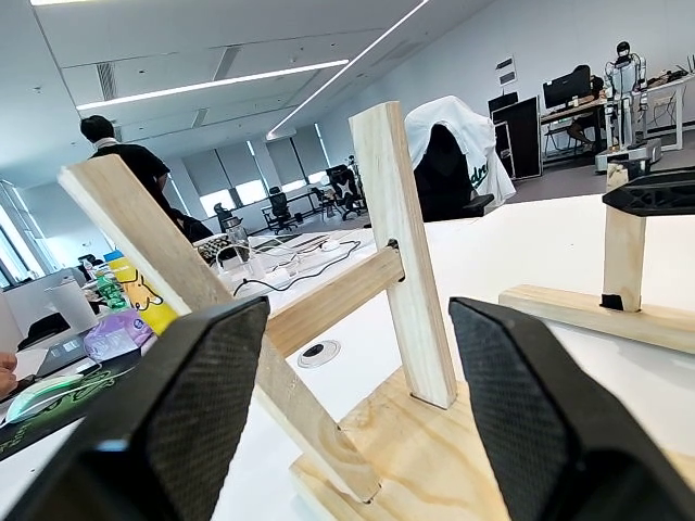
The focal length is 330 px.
estimated depth of pixel (538, 346): 6.4 centimetres
pixel (197, 376) observed depth: 6.3 centimetres
pixel (611, 274) observed depth: 28.6 centimetres
pixel (188, 468) depth estimate: 6.0 centimetres
pixel (342, 473) camera depth: 18.0 centimetres
